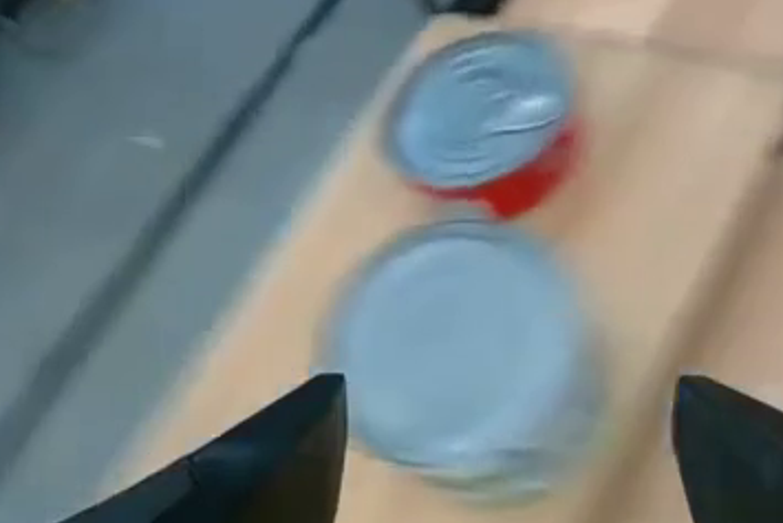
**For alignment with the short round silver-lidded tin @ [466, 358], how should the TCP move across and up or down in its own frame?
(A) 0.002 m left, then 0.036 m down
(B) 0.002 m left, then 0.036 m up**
A

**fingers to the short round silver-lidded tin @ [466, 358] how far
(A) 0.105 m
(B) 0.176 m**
A

